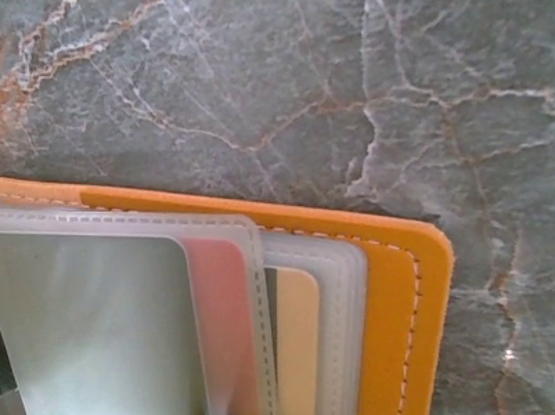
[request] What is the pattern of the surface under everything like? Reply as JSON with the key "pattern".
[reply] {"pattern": "veined, like marble"}
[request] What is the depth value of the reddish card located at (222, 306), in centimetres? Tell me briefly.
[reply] The depth is 8.1 cm.
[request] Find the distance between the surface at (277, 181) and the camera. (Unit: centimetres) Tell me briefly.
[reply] The depth is 8.1 cm.
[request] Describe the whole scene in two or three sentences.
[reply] An orange-yellow holder with pale stitching lies open on a grey, marble-like surface with white and rusty veins. Translucent sleeves with stitched-looking edges are fanned out on it, and greyish, reddish and cream card-like pieces show through them.
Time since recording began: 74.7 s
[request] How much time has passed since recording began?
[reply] 74.7 s
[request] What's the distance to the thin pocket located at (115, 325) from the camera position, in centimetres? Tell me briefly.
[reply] About 8.7 cm.
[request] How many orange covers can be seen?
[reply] Just one
